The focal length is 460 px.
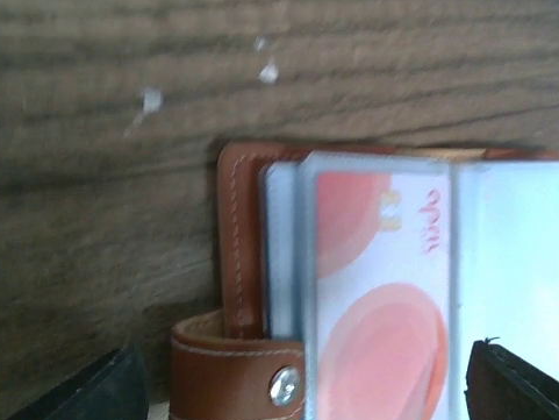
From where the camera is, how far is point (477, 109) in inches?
6.60

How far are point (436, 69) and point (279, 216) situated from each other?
86 mm

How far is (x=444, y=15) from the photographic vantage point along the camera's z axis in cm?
15.7

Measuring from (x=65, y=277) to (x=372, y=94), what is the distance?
0.325ft

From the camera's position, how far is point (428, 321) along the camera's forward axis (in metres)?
0.140

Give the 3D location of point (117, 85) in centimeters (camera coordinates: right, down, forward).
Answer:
(-3.6, -2.8, 10.2)

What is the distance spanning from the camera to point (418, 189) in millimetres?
136

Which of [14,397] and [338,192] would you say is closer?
[14,397]

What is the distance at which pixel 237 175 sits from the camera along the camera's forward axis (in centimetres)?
11.4

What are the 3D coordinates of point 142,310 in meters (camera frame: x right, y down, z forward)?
(-0.032, 0.023, 0.107)

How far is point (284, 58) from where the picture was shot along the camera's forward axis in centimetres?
12.4

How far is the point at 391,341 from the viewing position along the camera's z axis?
0.432ft

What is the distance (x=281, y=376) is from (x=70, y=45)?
0.088 m

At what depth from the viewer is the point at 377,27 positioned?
141 mm

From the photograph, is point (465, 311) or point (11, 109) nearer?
point (11, 109)

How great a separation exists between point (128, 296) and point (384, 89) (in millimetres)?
97

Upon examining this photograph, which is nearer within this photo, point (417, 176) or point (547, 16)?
point (417, 176)

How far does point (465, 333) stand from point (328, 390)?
0.197 feet

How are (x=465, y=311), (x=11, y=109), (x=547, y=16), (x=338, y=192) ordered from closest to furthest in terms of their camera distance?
(x=11, y=109), (x=338, y=192), (x=465, y=311), (x=547, y=16)

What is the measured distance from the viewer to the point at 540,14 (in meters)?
0.188

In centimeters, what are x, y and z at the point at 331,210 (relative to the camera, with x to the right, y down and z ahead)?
(1.4, 0.0, 11.9)

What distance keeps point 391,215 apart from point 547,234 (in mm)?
79

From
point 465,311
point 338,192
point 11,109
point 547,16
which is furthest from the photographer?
point 547,16
